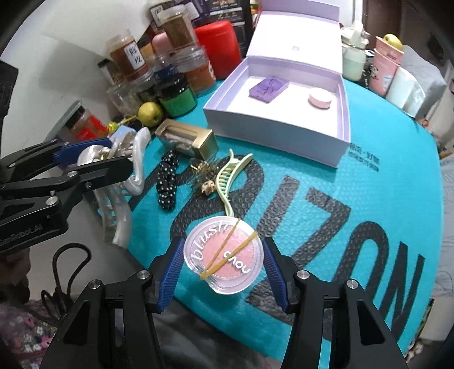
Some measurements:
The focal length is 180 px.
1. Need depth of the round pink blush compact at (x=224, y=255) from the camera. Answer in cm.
About 11.2cm.
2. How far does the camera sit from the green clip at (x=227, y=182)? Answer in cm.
23.2cm or so.
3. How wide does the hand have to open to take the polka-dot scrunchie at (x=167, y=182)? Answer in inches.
I'd put it at 1.1in.
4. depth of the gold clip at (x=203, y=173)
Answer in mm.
I'd estimate 247mm.
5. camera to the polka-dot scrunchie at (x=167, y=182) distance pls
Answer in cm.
25.1cm or so.
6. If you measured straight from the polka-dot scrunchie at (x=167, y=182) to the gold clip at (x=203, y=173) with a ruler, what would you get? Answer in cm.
It comes to 5.5cm.
